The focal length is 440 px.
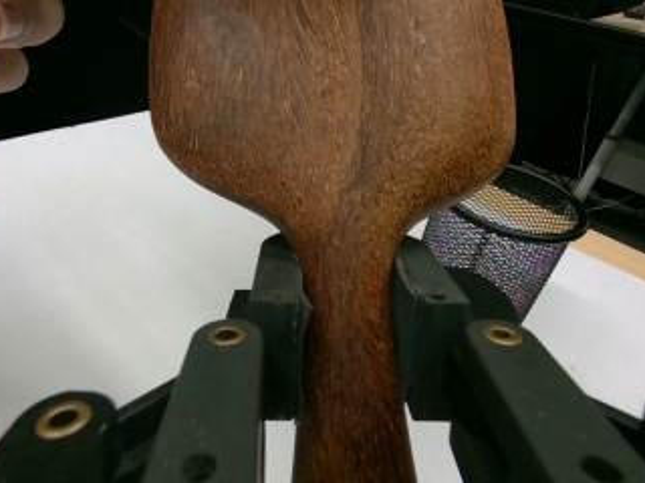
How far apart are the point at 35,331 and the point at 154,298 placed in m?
0.070

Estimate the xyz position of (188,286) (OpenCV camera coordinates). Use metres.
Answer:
(-0.093, 0.031, 0.300)

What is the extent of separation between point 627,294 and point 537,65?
1.493 m

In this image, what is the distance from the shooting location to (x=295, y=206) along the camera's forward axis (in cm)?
7.8

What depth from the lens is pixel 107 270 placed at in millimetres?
300

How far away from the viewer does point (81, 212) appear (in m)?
0.347

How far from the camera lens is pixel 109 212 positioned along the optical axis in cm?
35.3

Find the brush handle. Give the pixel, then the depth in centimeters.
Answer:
(351, 333), 7.9 centimeters

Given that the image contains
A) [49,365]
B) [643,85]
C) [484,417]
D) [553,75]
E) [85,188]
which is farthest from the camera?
[553,75]

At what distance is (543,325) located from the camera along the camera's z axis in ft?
1.052

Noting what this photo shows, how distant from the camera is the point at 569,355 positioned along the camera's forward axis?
30.0 cm

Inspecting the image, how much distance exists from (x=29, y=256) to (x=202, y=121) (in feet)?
0.959

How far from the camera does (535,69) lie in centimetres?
159.8

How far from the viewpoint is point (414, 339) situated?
0.245ft

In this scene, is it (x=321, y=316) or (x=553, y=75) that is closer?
(x=321, y=316)

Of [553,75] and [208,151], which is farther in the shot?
[553,75]

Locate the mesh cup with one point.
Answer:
(500, 246)

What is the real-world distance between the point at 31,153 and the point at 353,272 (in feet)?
1.457

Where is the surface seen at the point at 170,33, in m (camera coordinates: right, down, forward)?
(-0.026, -0.036, 0.075)
